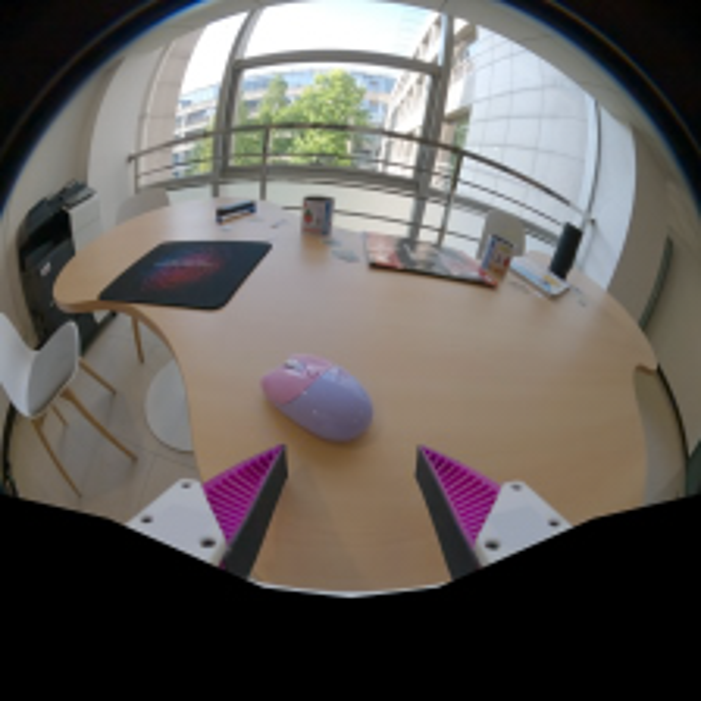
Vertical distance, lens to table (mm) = 199
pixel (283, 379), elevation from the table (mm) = 29
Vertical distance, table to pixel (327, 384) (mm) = 36
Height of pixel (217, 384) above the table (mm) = 0
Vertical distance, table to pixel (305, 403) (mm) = 28
